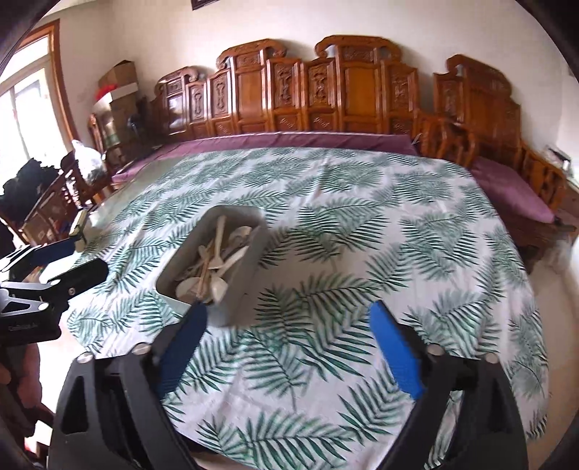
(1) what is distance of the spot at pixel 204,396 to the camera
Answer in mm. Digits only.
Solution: 214
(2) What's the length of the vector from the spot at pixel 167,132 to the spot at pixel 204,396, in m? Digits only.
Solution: 2.018
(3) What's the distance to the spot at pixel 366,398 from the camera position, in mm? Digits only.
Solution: 197
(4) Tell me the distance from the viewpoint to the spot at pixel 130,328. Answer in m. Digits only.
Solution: 0.288
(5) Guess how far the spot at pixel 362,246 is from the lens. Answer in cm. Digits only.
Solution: 36.8
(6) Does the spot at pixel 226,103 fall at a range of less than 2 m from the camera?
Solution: yes
